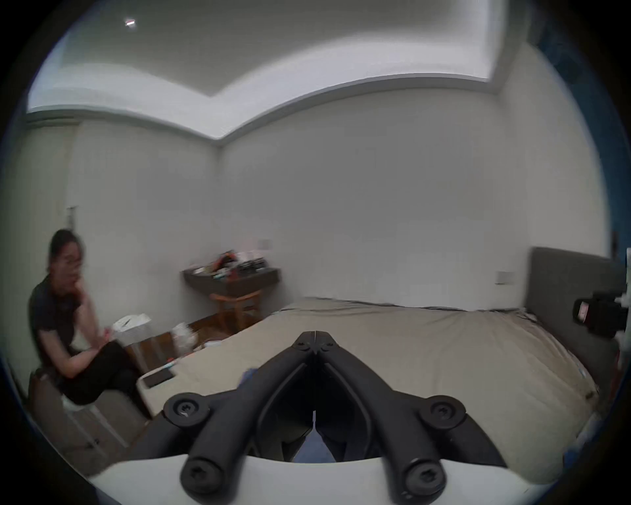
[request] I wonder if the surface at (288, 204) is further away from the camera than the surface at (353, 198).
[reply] Yes
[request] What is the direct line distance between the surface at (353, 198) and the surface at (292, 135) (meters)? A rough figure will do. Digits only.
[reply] 0.9
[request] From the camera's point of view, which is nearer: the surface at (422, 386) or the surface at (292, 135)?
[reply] surface at (422, 386)
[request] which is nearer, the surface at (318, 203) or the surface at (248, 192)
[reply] surface at (318, 203)
